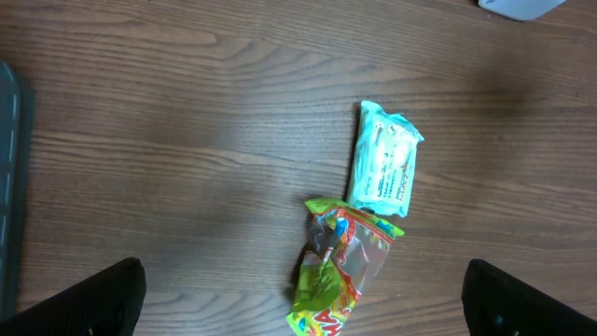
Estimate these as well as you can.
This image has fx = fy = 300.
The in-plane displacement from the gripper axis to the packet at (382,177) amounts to 93 mm right and 86 mm down.
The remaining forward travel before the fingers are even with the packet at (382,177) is 230 mm.
